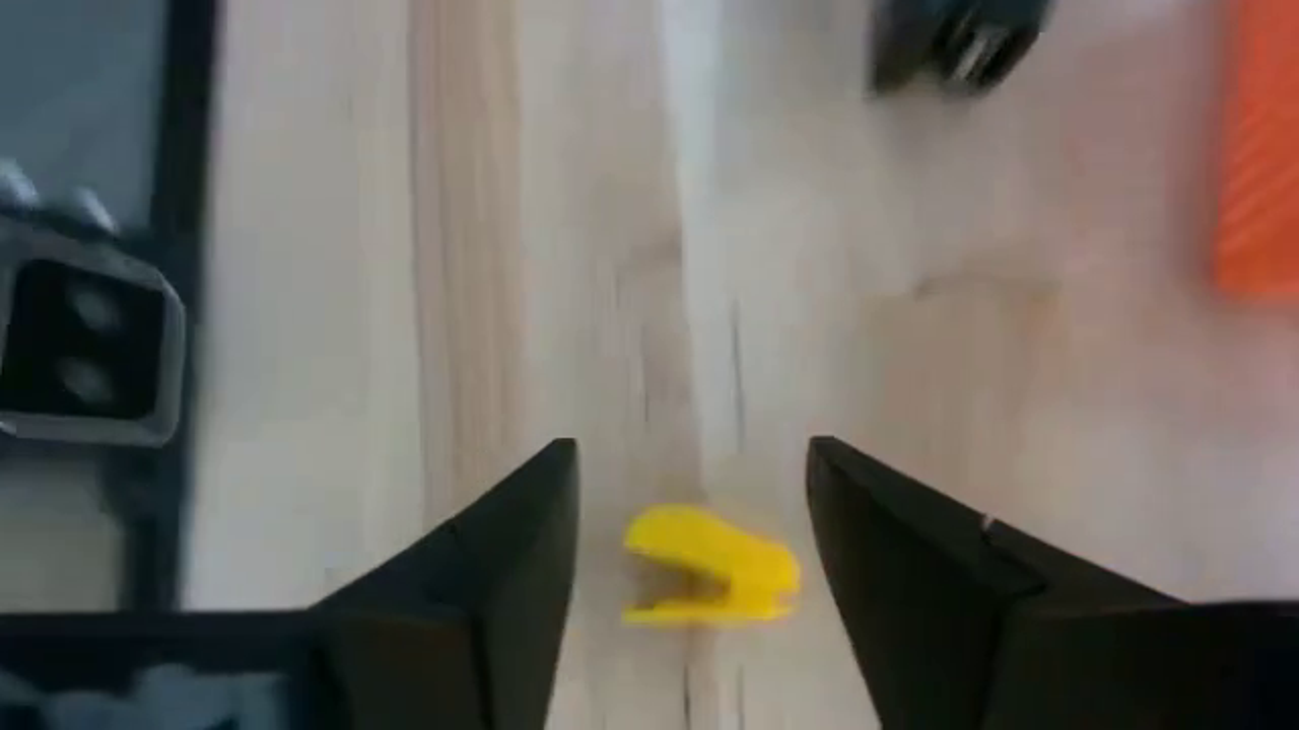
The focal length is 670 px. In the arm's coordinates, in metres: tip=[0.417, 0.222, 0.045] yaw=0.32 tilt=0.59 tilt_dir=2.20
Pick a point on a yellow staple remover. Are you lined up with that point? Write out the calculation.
Yellow staple remover: at (709, 564)
Spot straight below the gripper: (733, 481)
Offset right in the image: about -0.005 m
Offset up in the image: about -0.018 m
Image right, in the arm's axes = (cos(yaw), sin(yaw)) = (cos(0.32), sin(0.32)) = (0.949, 0.315)
Image up, in the arm's axes = (-sin(yaw), cos(yaw)) = (-0.315, 0.949)
Move = offset right * image right + offset up * image up = -0.005 * (0.949, 0.315) + (-0.018) * (-0.315, 0.949) = (0.001, -0.019) m
New position = tip + move = (0.417, 0.222) + (0.001, -0.019) = (0.418, 0.203) m
Length of the move = sqrt(0.001^2 + (-0.019)^2) = 0.019 m
Lined up (within 0.02 m)? 0.019 < 0.02, so yes
